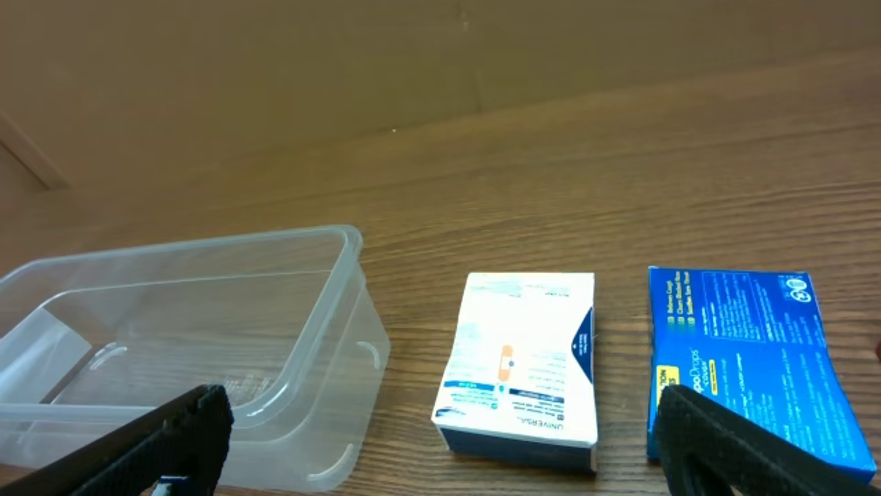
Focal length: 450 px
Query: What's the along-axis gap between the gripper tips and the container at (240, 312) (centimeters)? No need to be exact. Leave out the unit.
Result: 23
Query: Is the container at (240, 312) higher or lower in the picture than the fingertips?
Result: higher
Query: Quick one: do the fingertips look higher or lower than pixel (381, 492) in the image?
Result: higher
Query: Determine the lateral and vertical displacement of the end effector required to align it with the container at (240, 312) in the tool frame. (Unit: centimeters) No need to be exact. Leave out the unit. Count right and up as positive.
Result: [-16, -13]
